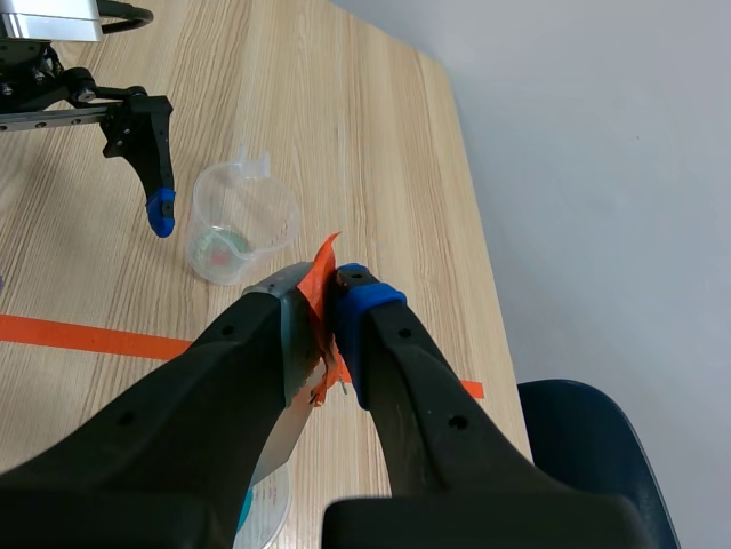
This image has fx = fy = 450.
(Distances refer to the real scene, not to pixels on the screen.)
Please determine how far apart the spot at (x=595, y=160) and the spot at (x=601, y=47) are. It's about 20.4 cm.
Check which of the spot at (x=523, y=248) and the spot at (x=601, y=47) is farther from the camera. It would be the spot at (x=523, y=248).
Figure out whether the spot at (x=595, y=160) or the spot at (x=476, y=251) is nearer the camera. The spot at (x=476, y=251) is nearer the lens.
